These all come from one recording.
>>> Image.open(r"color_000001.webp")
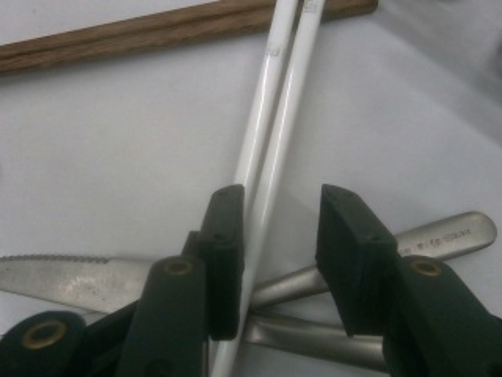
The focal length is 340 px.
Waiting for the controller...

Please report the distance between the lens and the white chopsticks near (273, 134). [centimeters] It's about 13.1 cm away.
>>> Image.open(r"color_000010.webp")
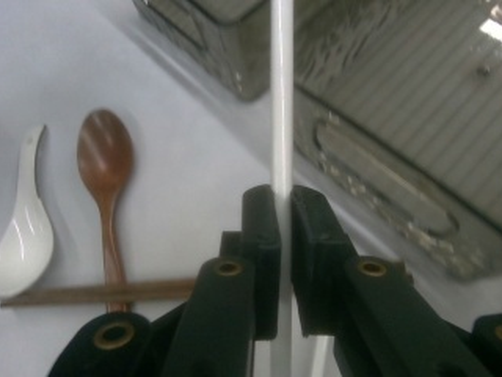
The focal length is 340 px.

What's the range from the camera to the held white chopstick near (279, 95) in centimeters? Depth: 8.7 cm.
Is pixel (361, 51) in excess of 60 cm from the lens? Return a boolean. False
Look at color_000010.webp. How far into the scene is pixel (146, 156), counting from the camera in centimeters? It's roughly 25.1 cm from the lens.
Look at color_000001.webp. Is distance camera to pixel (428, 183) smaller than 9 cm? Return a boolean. False
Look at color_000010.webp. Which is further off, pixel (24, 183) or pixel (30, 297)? Pixel (24, 183) is more distant.
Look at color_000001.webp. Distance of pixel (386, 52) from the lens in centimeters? The camera is 13.1 cm from pixel (386, 52).
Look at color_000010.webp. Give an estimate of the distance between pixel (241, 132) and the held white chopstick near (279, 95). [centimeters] About 16.2 cm.
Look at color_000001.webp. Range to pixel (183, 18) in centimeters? Pixel (183, 18) sits about 13.3 cm away.
